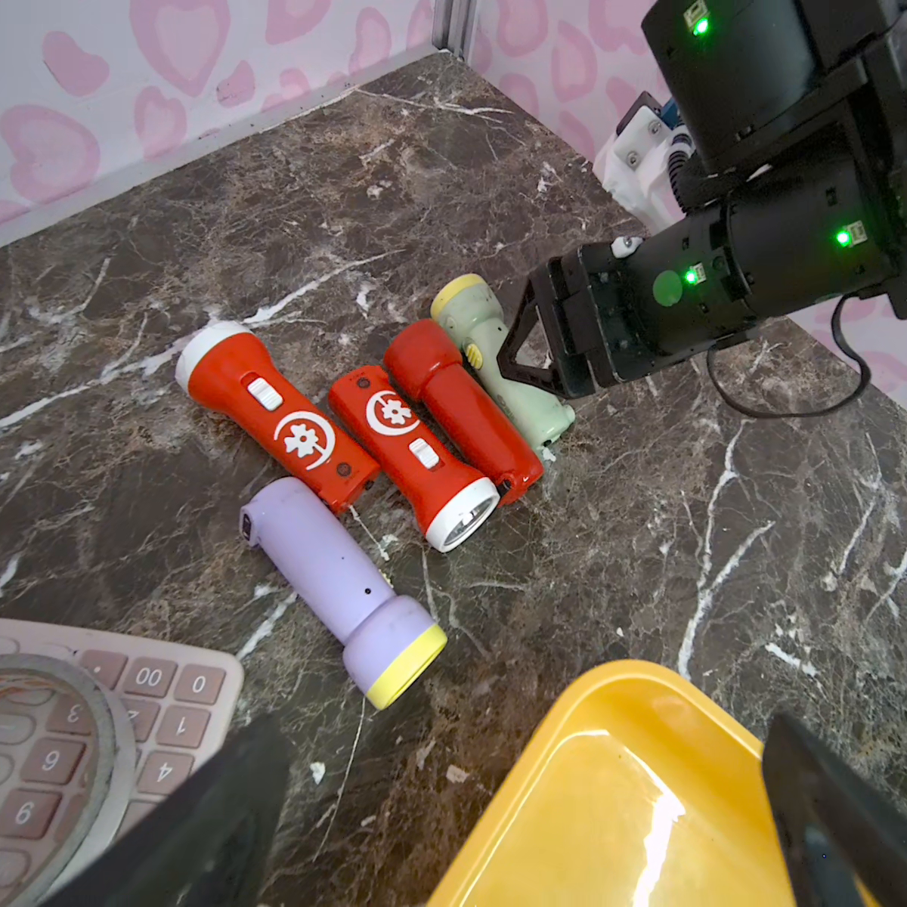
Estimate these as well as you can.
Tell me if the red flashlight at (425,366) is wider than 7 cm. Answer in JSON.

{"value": false}

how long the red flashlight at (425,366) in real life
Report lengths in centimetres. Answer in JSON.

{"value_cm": 12.1}

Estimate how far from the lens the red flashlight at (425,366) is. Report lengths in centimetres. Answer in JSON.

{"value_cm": 31.7}

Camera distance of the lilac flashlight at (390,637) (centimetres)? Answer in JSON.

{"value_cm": 24.0}

